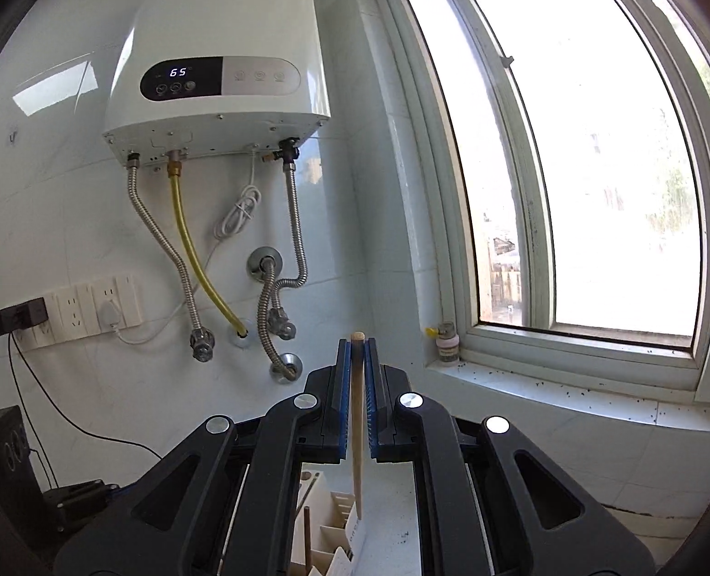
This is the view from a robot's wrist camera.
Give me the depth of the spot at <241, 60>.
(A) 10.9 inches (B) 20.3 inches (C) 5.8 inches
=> (A)
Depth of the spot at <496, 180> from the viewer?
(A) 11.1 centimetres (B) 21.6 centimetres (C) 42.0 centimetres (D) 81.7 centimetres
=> (C)
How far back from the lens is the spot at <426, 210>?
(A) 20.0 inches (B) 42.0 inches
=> (A)
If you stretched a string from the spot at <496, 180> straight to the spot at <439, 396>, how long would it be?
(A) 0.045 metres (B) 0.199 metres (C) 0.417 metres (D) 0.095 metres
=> (C)
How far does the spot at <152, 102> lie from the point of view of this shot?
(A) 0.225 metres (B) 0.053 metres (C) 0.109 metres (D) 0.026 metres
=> (A)
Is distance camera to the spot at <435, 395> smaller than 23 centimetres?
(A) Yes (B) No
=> (B)
